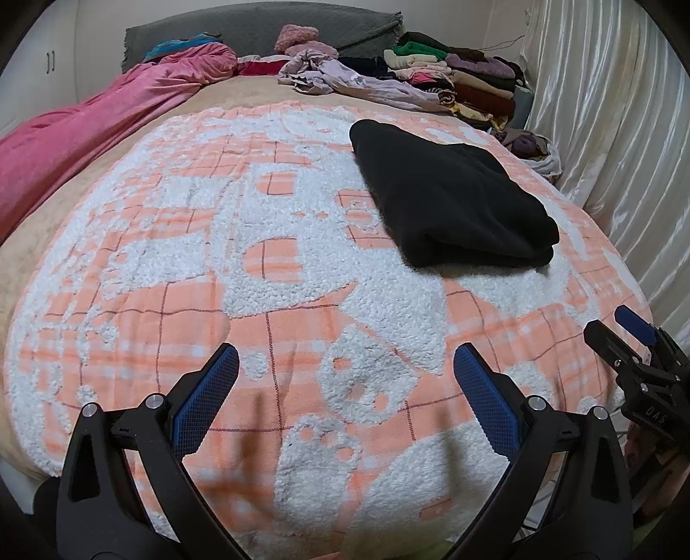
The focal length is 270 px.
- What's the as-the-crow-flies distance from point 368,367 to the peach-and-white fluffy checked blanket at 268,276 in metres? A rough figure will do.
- The distance from point 368,367 to the peach-and-white fluffy checked blanket at 268,276 is 0.09 m.
